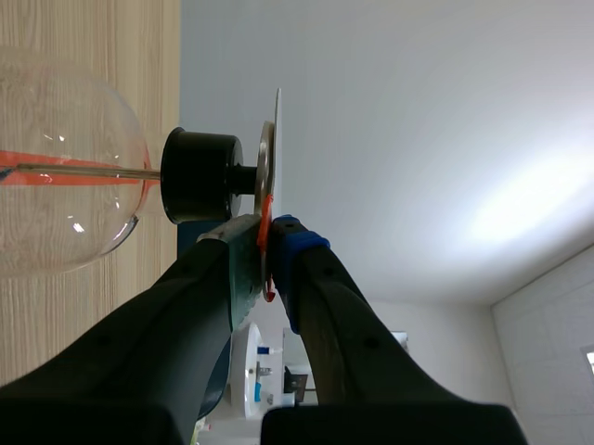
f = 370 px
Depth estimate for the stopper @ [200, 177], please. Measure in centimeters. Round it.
13
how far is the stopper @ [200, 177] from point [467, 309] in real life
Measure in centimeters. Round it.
313
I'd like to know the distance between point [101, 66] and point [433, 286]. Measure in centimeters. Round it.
259
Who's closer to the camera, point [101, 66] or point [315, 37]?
point [101, 66]
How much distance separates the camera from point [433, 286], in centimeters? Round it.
257
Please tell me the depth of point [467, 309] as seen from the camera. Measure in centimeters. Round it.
287
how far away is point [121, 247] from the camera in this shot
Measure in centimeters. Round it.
35
